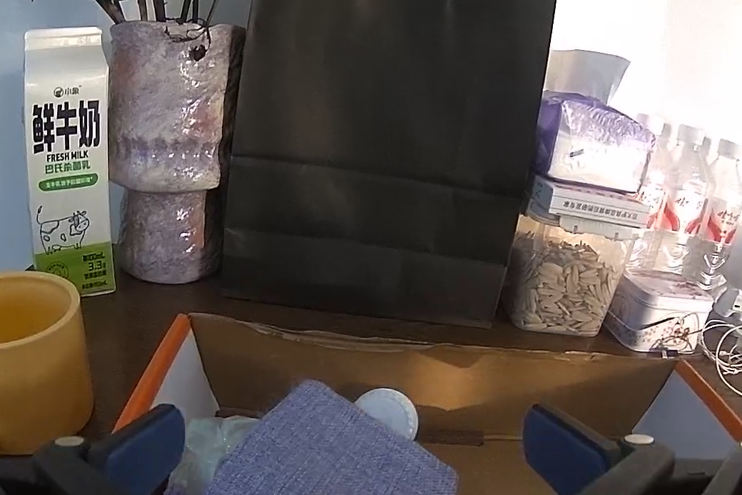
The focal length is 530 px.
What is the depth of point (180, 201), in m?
0.457
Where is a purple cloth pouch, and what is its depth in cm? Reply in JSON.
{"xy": [323, 480], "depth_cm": 21.3}
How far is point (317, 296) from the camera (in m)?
0.475
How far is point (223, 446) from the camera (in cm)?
22.5
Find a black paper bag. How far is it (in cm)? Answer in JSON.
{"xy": [387, 130], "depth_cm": 42.9}
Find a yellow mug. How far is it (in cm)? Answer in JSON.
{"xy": [9, 366], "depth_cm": 22.7}
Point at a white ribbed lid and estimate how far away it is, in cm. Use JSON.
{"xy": [391, 410], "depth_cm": 29.0}
